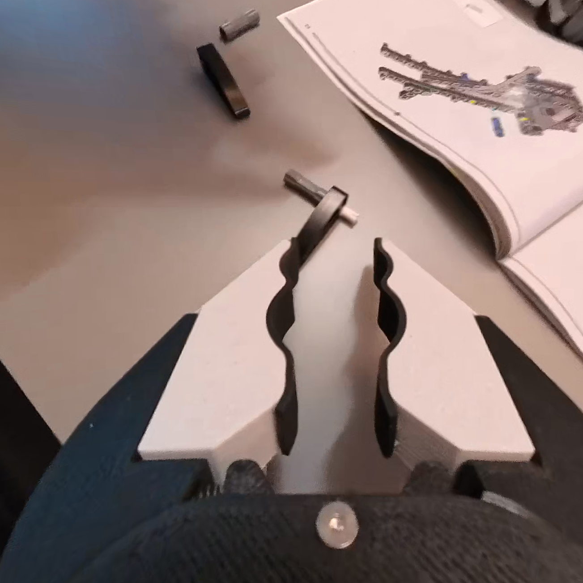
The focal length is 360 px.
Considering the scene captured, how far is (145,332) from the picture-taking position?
0.518ft

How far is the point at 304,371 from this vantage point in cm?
15.1

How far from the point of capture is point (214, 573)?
4.9 cm

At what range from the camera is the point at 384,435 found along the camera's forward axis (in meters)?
0.076

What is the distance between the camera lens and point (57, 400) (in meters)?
0.152

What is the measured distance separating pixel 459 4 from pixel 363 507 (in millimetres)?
278

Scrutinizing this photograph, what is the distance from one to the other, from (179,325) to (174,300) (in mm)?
70

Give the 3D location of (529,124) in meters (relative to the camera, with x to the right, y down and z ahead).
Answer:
(0.114, -0.080, 0.155)

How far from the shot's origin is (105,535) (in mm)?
57

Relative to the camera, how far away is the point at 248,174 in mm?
177

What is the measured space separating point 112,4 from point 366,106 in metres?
0.154

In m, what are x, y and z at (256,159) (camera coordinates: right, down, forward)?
(-0.016, -0.066, 0.179)

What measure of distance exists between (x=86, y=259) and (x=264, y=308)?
108 mm

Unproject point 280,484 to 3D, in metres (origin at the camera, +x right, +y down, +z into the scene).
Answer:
(-0.003, 0.072, 0.141)

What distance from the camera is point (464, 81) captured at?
0.179m

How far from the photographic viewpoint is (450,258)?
162mm
